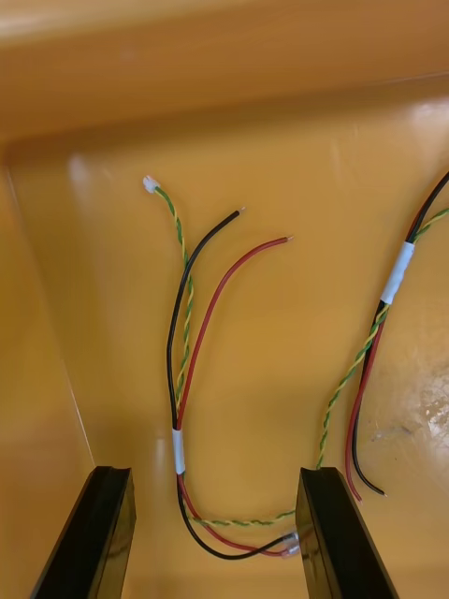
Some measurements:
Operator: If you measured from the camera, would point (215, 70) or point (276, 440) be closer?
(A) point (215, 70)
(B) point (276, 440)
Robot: A
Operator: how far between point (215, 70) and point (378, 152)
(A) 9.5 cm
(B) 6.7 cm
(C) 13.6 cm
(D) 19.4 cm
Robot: B
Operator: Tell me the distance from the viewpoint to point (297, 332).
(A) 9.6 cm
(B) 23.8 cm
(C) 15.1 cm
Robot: C
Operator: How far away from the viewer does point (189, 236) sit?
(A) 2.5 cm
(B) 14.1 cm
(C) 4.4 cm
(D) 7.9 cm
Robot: B
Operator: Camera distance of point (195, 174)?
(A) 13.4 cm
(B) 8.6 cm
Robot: A
